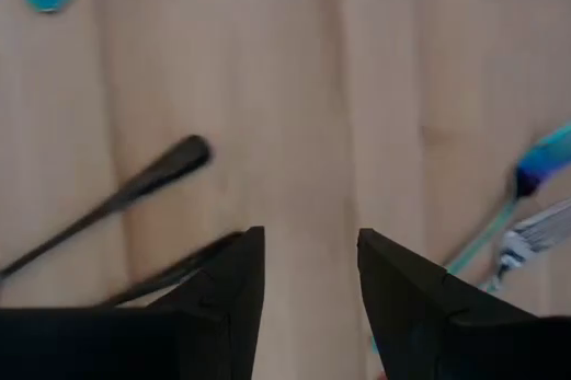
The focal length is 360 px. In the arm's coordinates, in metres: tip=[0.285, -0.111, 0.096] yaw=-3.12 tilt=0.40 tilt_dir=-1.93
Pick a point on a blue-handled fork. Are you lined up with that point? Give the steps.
Blue-handled fork: pixel (548, 165)
Where the gripper would land: (277, 220)
Error right in the image ≈ 0.192 m
Error up in the image ≈ 0.035 m
Image right, in the arm's axes = (cos(yaw), sin(yaw)) = (cos(-3.12), sin(-3.12)) = (-1.000, -0.022)
Image up, in the arm's axes = (-sin(yaw), cos(yaw)) = (0.022, -1.000)
Move = error right · image right + error up · image up = 0.192 · (-1.000, -0.022) + 0.035 · (0.022, -1.000) = (-0.191, -0.039) m
Target = tip + move = (0.285, -0.111) + (-0.191, -0.039) = (0.094, -0.150) m
Distance to move = √((-0.191)² + (-0.039)²) = 0.195 m
Lined up (within 0.02 m)? 0.195 ≥ 0.02, so no
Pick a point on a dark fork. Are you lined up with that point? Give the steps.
Dark fork: pixel (99, 209)
Where the gripper would land: (277, 220)
Error right in the image ≈ -0.101 m
Error up in the image ≈ 0.007 m
Image right, in the arm's axes = (cos(yaw), sin(yaw)) = (cos(-3.12), sin(-3.12)) = (-1.000, -0.022)
Image up, in the arm's axes = (-sin(yaw), cos(yaw)) = (0.022, -1.000)
Move = error right · image right + error up · image up = -0.101 · (-1.000, -0.022) + 0.007 · (0.022, -1.000) = (0.101, -0.005) m
Target = tip + move = (0.285, -0.111) + (0.101, -0.005) = (0.386, -0.116) m
Distance to move = √(0.101² + (-0.005)²) = 0.101 m
Lined up (within 0.02 m)? 0.101 ≥ 0.02, so no
